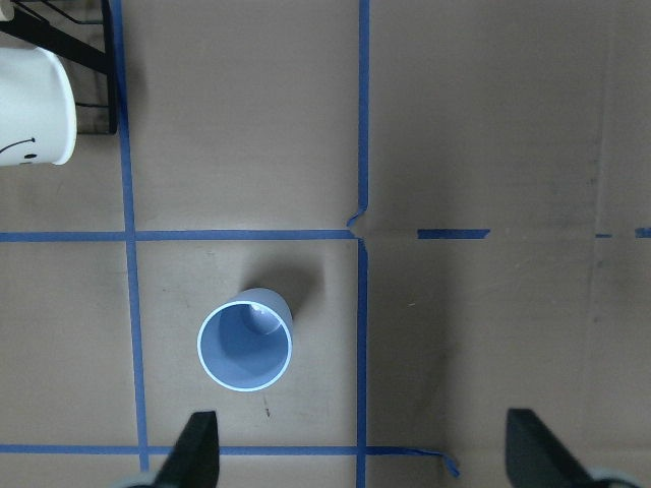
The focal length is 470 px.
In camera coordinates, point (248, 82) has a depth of 46 cm.
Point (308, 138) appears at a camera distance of 47 cm.
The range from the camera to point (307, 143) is 47 cm.
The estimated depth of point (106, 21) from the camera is 45 cm.
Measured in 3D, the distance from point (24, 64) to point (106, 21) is 13 cm.
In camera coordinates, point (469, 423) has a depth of 51 cm.
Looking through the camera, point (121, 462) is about 52 cm away.
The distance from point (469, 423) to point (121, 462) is 39 cm.
